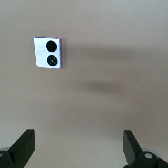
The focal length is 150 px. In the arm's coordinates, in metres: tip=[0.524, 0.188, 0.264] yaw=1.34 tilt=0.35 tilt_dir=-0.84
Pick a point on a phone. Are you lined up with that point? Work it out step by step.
Phone: at (49, 52)
Spot straight below the gripper: (104, 64)
Offset right in the image ≈ -0.151 m
Offset up in the image ≈ 0.033 m
Image right, in the arm's axes = (cos(yaw), sin(yaw)) = (cos(1.34), sin(1.34)) = (0.229, 0.973)
Image up, in the arm's axes = (-sin(yaw), cos(yaw)) = (-0.973, 0.229)
Move = offset right × image right + offset up × image up = -0.151 × (0.229, 0.973) + 0.033 × (-0.973, 0.229) = (-0.067, -0.139) m
Target = tip + move = (0.524, 0.188) + (-0.067, -0.139) = (0.457, 0.049) m
Distance to move = √((-0.067)² + (-0.139)²) = 0.154 m
Lined up (within 0.02 m)? 0.154 ≥ 0.02, so no
